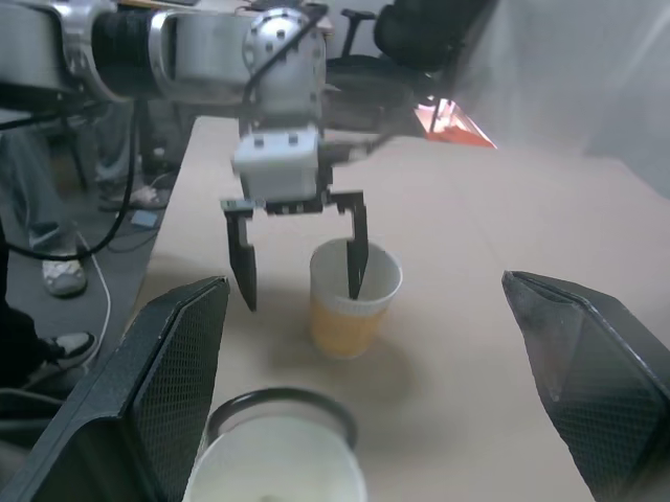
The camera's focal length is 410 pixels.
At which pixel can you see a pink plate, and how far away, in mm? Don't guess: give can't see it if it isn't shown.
can't see it
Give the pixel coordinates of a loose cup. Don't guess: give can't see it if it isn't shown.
x=348, y=328
